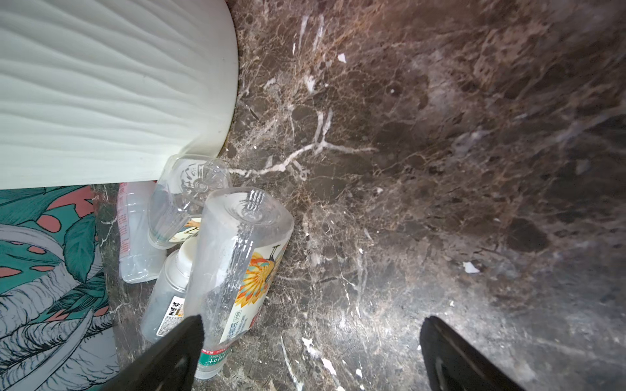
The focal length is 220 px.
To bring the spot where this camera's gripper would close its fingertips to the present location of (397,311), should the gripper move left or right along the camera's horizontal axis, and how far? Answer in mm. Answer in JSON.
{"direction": "right", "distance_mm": 62}

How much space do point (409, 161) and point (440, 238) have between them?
5.0 cm

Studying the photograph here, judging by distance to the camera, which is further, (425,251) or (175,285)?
(175,285)

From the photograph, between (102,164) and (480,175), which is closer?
(480,175)

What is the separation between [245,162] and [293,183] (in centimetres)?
6.9

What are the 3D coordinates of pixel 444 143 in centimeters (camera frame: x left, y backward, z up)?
(-8.2, -13.3, 3.3)

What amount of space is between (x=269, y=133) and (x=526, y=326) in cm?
22.0

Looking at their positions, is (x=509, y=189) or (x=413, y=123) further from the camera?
(x=413, y=123)

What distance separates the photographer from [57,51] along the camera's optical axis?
0.416 ft

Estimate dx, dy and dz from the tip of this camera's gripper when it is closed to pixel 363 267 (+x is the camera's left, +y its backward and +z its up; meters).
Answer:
(-0.040, -0.074, 0.003)

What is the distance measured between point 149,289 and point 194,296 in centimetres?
30.6

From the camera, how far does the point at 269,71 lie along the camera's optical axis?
0.679 feet

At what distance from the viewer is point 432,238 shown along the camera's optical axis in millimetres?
141

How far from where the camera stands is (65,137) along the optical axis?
0.150 meters

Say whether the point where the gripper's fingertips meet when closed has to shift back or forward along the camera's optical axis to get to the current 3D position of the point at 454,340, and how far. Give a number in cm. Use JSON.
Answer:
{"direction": "back", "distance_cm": 1.8}

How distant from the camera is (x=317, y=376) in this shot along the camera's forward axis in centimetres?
20.2

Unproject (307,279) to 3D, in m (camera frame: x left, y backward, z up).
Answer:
(0.002, -0.200, -0.066)

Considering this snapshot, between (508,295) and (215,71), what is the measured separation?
0.887ft

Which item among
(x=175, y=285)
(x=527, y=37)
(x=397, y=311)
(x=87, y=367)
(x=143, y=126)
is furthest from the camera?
(x=87, y=367)

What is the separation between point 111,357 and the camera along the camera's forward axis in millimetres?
572

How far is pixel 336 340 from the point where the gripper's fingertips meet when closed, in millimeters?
111

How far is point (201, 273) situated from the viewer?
17.5 centimetres

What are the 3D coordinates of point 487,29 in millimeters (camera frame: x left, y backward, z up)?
(-96, -119, 86)

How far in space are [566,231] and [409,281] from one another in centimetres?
8.1

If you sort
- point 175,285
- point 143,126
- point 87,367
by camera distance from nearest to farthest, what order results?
1. point 143,126
2. point 175,285
3. point 87,367

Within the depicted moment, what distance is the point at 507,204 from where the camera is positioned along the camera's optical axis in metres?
0.119

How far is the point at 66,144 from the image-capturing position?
0.153 meters
